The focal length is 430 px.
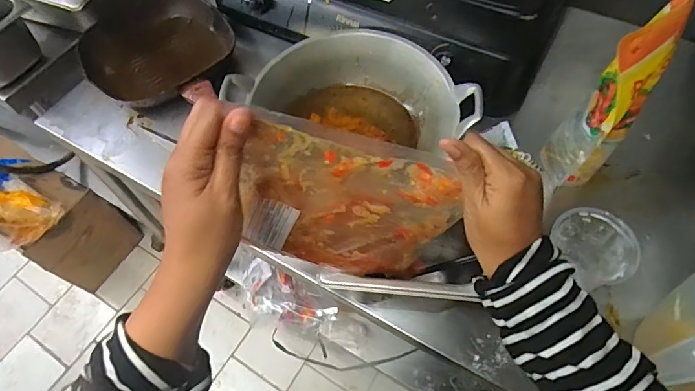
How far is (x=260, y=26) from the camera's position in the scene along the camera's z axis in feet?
2.640

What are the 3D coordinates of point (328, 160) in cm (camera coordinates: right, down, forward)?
(-1.4, -2.5, 31.5)

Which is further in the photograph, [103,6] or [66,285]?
[66,285]

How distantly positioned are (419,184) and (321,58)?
0.402 meters

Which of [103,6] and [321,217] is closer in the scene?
[321,217]

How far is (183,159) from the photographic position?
27.9 centimetres

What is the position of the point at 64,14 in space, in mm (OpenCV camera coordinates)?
(-509, -325, 779)

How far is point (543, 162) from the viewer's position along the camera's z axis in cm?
62.2

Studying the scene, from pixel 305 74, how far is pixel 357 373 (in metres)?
0.976

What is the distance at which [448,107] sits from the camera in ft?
1.962

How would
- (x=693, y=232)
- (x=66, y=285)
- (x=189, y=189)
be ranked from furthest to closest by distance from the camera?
(x=66, y=285) → (x=693, y=232) → (x=189, y=189)

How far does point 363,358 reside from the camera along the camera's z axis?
3.905ft

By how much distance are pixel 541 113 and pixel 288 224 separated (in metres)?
0.518

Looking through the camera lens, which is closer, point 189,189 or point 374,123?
point 189,189

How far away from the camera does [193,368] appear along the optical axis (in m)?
0.310

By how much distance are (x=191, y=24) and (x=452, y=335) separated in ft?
2.351

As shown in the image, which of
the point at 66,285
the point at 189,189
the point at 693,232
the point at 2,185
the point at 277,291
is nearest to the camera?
the point at 189,189

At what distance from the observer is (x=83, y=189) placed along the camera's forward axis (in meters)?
1.315

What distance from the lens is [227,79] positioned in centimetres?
60.8

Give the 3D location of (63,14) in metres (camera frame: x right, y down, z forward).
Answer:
(-0.511, -0.325, 0.779)

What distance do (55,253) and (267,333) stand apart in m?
0.655

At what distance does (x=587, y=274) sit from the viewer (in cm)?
53.8

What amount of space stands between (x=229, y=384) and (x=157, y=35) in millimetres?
991
